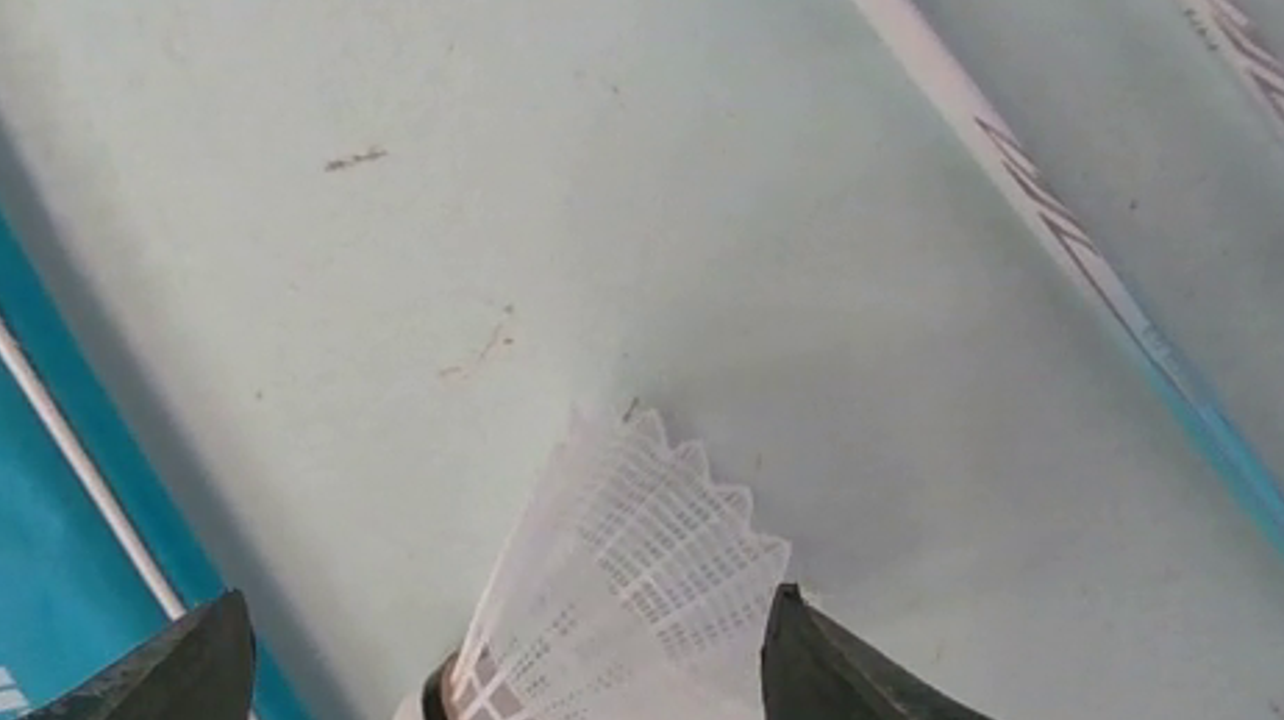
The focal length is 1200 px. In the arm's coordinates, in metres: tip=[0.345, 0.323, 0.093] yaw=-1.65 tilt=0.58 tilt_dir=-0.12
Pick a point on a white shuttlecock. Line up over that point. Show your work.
White shuttlecock: pixel (598, 668)
Where the gripper would land: (495, 452)
Error right in the picture ≈ 0.019 m
Error up in the picture ≈ -0.041 m
Picture right, in the arm's axes = (cos(yaw), sin(yaw)) = (cos(-1.65), sin(-1.65)) = (-0.079, -0.997)
Picture up, in the arm's axes = (-sin(yaw), cos(yaw)) = (0.997, -0.079)
Move = error right * picture right + error up * picture up = 0.019 * (-0.079, -0.997) + (-0.041) * (0.997, -0.079) = (-0.042, -0.016) m
Goal = tip + move = (0.345, 0.323) + (-0.042, -0.016) = (0.303, 0.307) m
Distance to move = sqrt((-0.042)^2 + (-0.016)^2) = 0.045 m
Lined up already (within 0.02 m)? 0.045 >= 0.02, so no
